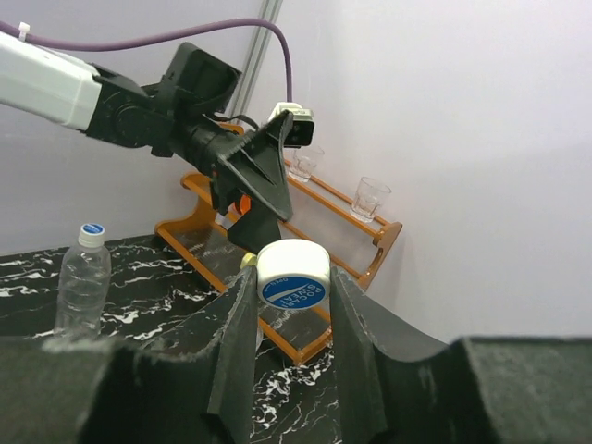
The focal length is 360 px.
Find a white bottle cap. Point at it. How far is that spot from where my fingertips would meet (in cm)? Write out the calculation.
Where the fingertips would meet: pixel (295, 273), depth ≈ 14.9 cm
White bottle cap: pixel (292, 265), depth ≈ 12.7 cm
Ahead = object depth - fingertip depth = 12.7 - 14.9 = -2.2 cm
Right of the fingertips ≈ -0.1 cm
Down from the fingertips ≈ -0.5 cm
Distance = √(ahead² + right² + down²) = √((-2.2)² + (-0.1)² + (-0.5)²) = 2.3 cm
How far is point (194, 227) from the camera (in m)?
0.99
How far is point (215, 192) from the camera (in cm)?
37.6
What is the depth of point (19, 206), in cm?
70.7
